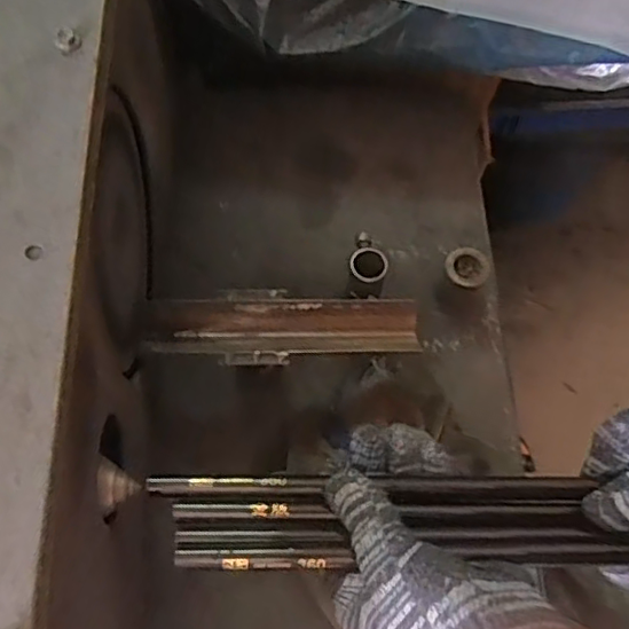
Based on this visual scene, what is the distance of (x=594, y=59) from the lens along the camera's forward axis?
0.523 meters

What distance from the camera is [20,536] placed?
9.02 inches

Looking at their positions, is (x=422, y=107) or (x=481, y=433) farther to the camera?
(x=422, y=107)

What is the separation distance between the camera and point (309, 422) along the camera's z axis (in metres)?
0.469

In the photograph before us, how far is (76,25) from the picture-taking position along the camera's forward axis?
0.319m

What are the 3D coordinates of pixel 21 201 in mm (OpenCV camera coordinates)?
(-126, -49, 279)

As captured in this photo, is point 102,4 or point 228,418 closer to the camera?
point 102,4

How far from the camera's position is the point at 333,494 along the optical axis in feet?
1.114

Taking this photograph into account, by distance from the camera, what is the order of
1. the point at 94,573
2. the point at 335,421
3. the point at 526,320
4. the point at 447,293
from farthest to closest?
the point at 526,320, the point at 447,293, the point at 335,421, the point at 94,573

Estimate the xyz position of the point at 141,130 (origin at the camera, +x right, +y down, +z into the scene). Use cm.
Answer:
(-11.6, -12.3, 43.8)

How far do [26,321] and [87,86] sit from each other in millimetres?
121

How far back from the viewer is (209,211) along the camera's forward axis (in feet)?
1.773

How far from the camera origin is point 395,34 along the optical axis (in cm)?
49.9

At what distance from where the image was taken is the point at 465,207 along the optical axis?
1.822 ft

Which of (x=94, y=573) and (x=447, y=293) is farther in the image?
(x=447, y=293)

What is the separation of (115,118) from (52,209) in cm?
13.2

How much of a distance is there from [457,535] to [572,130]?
95.9 cm

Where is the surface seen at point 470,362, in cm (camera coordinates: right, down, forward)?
(11.6, 3.6, 50.0)

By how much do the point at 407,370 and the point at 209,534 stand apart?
205 millimetres

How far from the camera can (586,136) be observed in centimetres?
114.4

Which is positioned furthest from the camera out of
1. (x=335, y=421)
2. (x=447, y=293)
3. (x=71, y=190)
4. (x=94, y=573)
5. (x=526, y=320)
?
(x=526, y=320)

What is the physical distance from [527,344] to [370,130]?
0.862 meters

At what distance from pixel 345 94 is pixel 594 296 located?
38.53 inches
